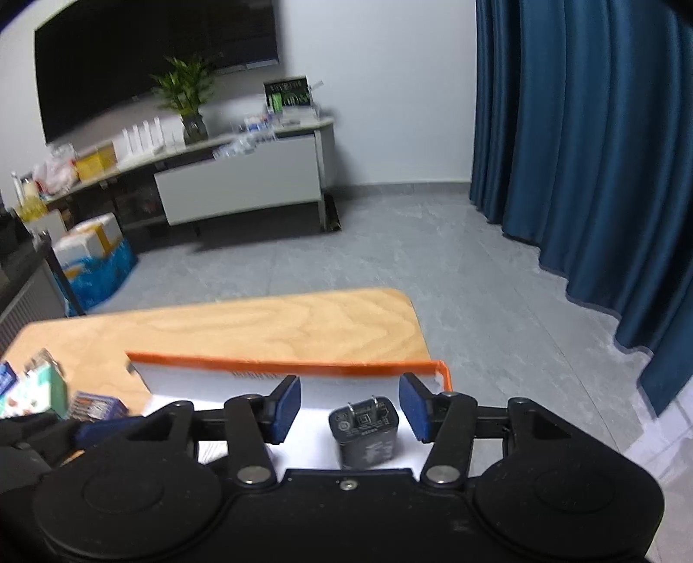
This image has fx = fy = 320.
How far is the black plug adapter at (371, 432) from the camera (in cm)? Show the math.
Actual size: about 3.2 cm
Edges: (336, 442), (398, 425)
Size in the image = sqrt((398 - 336)^2 + (442 - 425)^2) = 64 px
Distance from the camera = focal length * actual size / size in the image = 320 * 3.2 / 64 = 16.0 cm
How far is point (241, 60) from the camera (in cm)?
102.8
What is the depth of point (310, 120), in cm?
111.2
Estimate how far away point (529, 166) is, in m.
0.970
